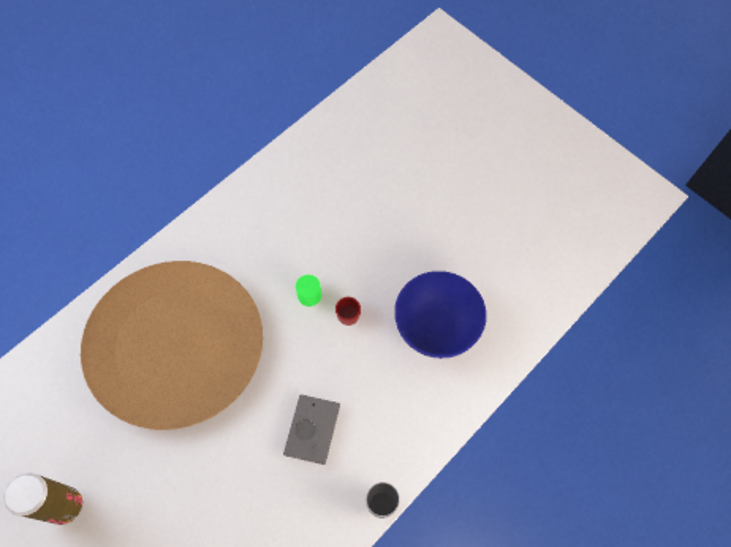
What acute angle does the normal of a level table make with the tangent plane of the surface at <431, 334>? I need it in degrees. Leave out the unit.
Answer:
87
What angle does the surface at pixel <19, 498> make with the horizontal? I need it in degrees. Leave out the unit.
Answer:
0
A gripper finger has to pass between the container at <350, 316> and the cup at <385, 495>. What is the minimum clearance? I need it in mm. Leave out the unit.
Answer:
260
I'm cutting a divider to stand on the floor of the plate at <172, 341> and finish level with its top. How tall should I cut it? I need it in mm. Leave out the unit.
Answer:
22
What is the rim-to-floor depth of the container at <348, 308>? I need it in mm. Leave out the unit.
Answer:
26
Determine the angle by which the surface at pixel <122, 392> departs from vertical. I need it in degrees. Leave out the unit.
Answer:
68
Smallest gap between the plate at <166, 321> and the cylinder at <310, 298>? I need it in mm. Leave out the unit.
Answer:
66
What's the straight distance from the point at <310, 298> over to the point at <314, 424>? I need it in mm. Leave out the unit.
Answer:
197
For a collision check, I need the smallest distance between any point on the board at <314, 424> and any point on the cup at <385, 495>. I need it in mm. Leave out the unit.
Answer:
81
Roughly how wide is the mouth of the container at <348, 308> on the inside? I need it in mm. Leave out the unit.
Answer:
35
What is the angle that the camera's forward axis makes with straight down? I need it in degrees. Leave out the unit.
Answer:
24
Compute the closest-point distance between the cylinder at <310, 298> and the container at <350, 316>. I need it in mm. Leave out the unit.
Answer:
32
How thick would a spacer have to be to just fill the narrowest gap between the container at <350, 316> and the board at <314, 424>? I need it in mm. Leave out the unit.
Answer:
127
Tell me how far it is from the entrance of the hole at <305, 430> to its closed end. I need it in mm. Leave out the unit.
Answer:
5
